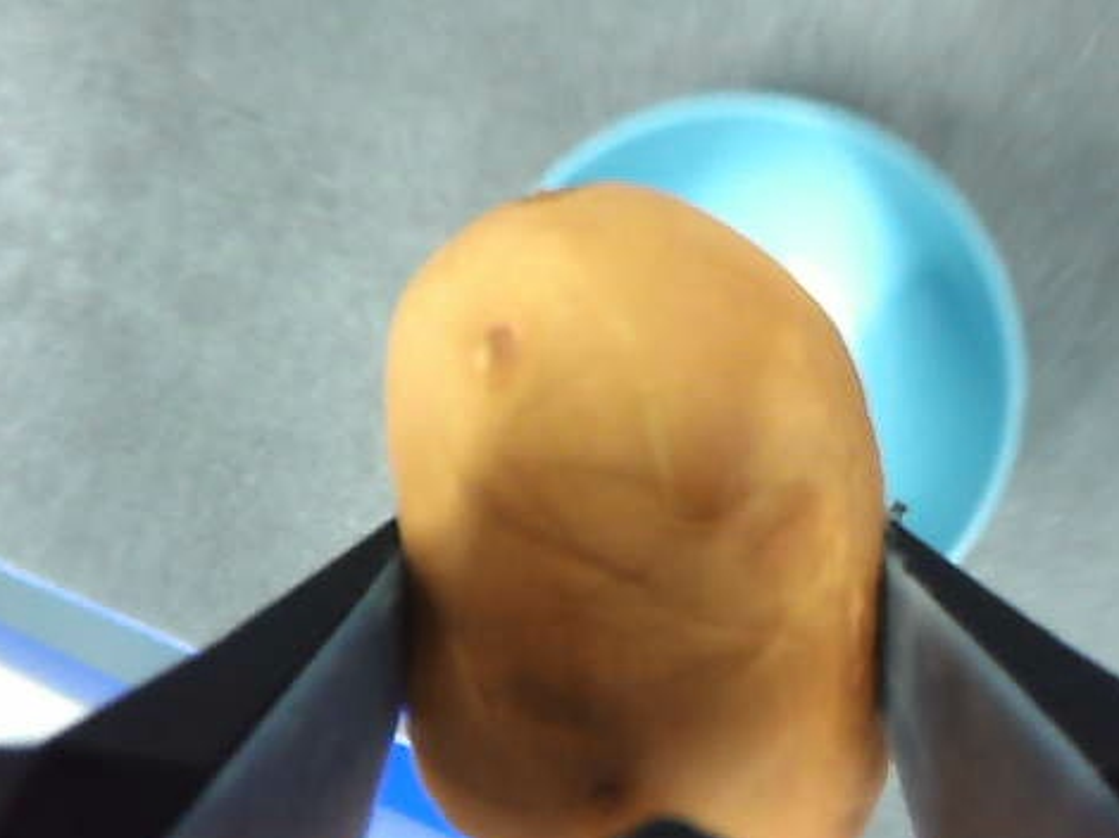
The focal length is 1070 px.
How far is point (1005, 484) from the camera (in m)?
0.263
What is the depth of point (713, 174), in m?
0.248
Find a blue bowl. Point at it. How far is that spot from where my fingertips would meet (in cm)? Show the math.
Where the fingertips would meet: at (653, 544), depth ≈ 13.4 cm
Blue bowl: at (922, 305), depth ≈ 24.9 cm
Forward = object depth − fingertip depth = 24.9 − 13.4 = 11.5 cm
Right of the fingertips ≈ 6.2 cm
Down from the fingertips ≈ -3.3 cm
Distance = √(forward² + right² + down²) = √(11.5² + 6.2² + (-3.3)²) = 13.5 cm
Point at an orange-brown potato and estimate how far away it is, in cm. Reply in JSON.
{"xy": [639, 534], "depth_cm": 9.9}
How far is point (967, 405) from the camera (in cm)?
23.1
